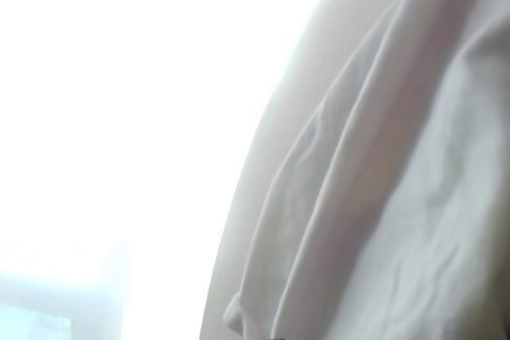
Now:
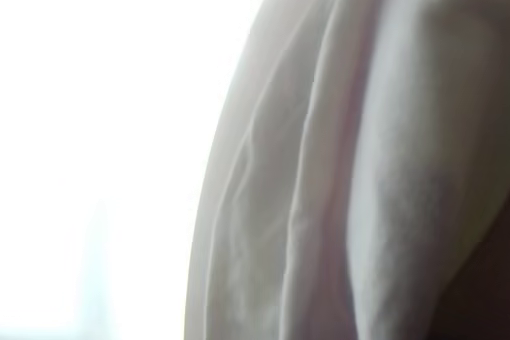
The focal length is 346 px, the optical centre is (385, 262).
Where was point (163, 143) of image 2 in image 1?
[209, 114]
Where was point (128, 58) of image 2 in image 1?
[184, 26]
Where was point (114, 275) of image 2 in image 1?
[143, 236]
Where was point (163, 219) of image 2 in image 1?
[200, 188]
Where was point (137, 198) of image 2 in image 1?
[176, 164]
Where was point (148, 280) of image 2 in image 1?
[176, 245]
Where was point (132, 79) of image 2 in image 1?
[186, 47]
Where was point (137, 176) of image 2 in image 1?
[179, 143]
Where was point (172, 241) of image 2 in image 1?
[206, 211]
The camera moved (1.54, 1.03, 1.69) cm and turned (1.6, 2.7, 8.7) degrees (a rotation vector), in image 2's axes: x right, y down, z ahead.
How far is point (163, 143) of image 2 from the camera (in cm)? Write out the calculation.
In image 1: (209, 114)
Lens distortion: too large to triangulate
Estimated depth ~ 43.3 cm
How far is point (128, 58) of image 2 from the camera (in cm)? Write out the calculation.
In image 1: (184, 26)
Lens distortion: too large to triangulate
Estimated depth ~ 35.0 cm
